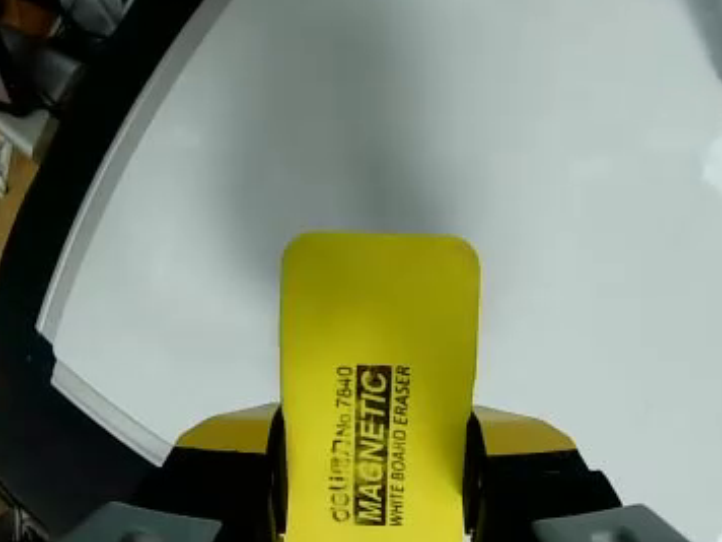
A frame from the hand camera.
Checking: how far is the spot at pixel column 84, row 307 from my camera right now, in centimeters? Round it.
It's roughly 19 centimeters from the lens.

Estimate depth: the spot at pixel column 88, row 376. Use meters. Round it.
I'd say 0.19 meters.

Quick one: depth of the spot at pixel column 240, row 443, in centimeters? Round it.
It's about 8 centimeters away.

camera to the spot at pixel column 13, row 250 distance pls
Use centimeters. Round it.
That's 20 centimeters.

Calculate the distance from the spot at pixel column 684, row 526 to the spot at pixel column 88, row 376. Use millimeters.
Around 377 millimeters.

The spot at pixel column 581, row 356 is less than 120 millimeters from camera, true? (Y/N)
N

